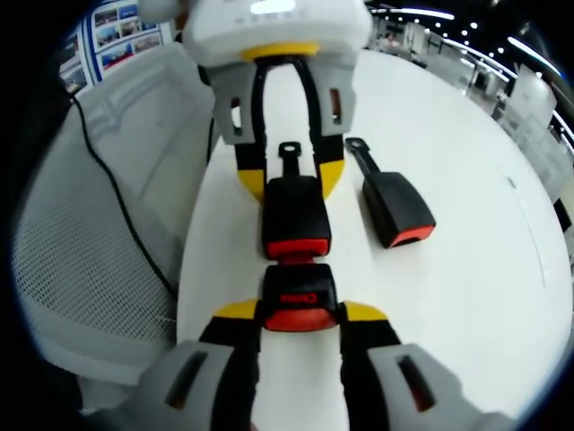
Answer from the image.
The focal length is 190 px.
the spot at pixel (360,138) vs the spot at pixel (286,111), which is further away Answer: the spot at pixel (286,111)
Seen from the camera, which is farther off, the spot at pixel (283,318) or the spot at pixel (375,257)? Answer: the spot at pixel (375,257)
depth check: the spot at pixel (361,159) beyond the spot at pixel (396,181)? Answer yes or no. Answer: yes
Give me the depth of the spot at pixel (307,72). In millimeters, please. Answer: 95 mm
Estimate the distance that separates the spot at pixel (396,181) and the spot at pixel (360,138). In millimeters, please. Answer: 104 mm
